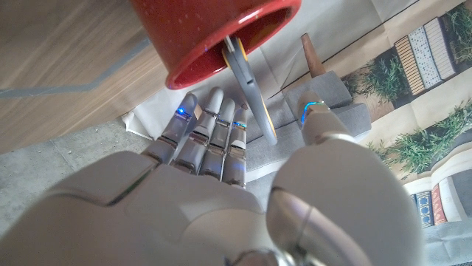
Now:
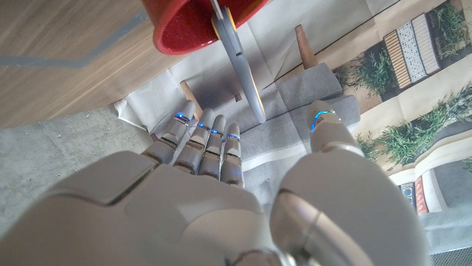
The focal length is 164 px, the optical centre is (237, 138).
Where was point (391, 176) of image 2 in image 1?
[405, 185]
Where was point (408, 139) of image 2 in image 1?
[423, 147]
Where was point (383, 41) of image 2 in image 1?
[393, 48]
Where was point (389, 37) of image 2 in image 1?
[400, 43]
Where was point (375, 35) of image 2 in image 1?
[385, 42]
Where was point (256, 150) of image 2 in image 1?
[263, 159]
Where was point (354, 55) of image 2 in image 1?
[363, 63]
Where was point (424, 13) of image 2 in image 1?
[437, 17]
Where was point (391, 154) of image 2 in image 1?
[406, 163]
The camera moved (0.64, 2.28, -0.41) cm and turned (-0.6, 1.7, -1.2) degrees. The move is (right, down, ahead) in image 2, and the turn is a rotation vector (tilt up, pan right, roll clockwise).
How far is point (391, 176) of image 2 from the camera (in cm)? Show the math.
In image 1: (405, 185)
Lens distortion: small
Corrected for the turn = (405, 185) rotated by (0.6, -1.7, 1.2) degrees = (394, 185)
Parallax in y = 185 − 176 = 9 px, too small to triangulate
Depth ≈ 47.2 cm
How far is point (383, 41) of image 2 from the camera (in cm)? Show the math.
In image 1: (393, 48)
Lens distortion: small, but non-square pixels can throw off triangulation
Depth ≈ 37.9 cm
